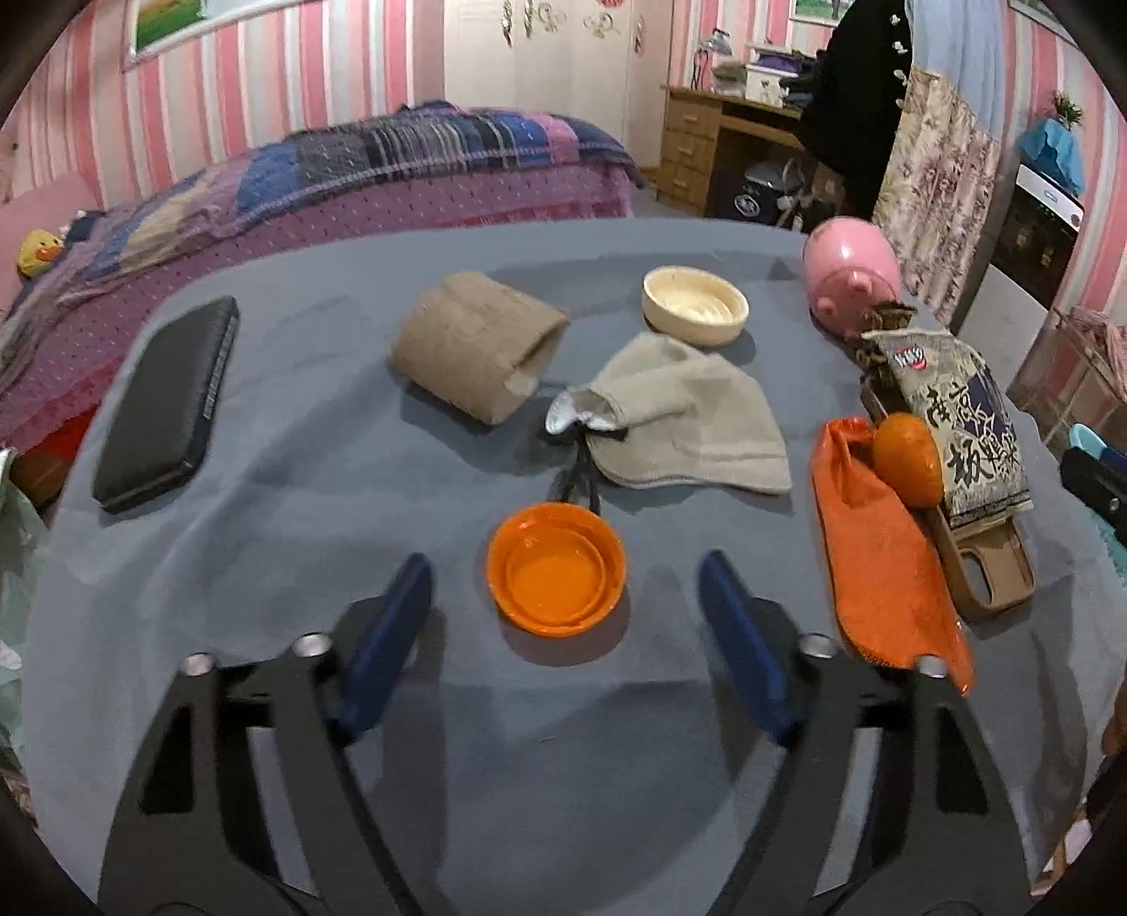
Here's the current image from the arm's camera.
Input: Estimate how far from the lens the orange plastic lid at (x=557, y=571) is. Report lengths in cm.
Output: 12.8
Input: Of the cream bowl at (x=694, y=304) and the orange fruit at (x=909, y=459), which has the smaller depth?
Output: orange fruit
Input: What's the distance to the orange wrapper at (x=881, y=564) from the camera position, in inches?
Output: 5.0
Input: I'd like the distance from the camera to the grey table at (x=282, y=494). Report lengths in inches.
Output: 5.6
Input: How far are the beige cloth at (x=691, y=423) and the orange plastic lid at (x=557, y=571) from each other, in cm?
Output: 7.6
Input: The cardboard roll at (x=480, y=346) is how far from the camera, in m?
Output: 0.155
